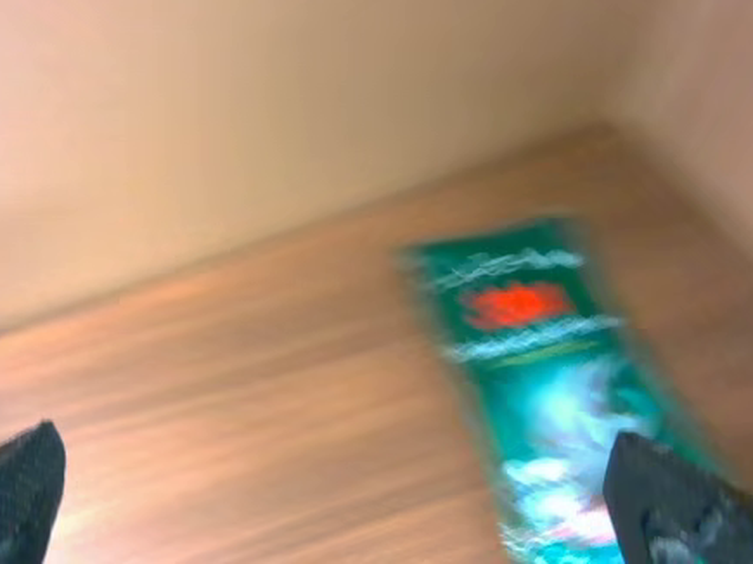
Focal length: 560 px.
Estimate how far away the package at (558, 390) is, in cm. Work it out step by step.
Real span ≈ 13.8 cm
Endpoints: (472, 419), (646, 362)
Span in pixels = √((646 − 472)² + (419 − 362)²) = 183 px
Depth = focal length × real span / span in pixels = 560 × 13.8 / 183 = 42.2 cm
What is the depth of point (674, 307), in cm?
43.9
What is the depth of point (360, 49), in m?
0.388
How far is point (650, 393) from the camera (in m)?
0.396
